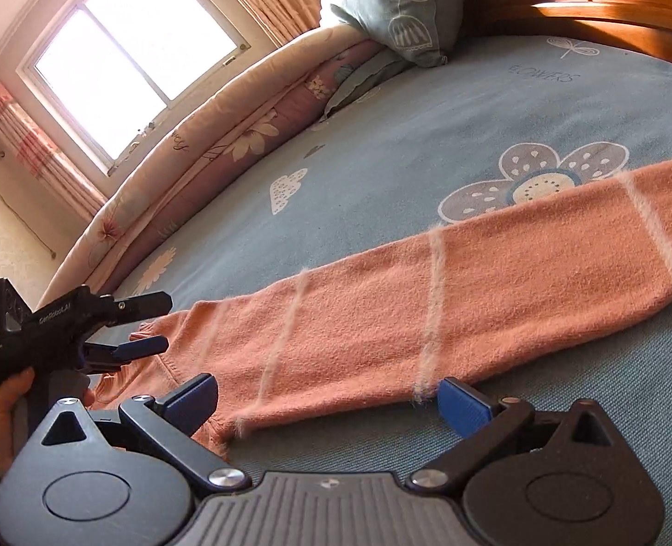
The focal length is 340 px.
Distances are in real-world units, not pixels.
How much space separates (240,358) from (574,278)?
23.4 cm

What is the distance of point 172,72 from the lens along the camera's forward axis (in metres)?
1.941

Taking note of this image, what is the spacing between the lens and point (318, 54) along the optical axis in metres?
0.693

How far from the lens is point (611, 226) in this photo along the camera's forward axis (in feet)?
0.470

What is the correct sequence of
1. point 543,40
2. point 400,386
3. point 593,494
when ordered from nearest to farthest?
point 593,494 → point 400,386 → point 543,40

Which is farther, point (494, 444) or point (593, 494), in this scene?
point (494, 444)

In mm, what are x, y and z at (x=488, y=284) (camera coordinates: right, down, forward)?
(84, 5, 176)

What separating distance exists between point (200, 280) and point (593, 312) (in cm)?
44.3

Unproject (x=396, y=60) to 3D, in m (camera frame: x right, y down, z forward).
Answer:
(0.136, -0.481, 0.660)

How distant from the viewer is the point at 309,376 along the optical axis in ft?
0.668

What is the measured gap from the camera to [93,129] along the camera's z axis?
6.611 feet

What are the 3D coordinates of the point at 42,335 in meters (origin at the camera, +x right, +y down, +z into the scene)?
(-0.207, 0.039, 0.173)

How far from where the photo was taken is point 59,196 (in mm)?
1979

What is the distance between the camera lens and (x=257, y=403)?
208 millimetres

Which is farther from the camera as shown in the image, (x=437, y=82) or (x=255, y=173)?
(x=255, y=173)

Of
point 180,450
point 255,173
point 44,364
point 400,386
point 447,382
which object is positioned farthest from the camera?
point 255,173

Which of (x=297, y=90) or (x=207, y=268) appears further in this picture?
(x=297, y=90)

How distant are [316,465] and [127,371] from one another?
1.188ft

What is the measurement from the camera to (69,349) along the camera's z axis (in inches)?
7.50

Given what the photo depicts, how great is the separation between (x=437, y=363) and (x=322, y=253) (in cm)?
17.7

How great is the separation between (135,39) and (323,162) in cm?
243.3

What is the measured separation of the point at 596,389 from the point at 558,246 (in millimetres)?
85

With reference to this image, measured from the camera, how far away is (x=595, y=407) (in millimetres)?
70
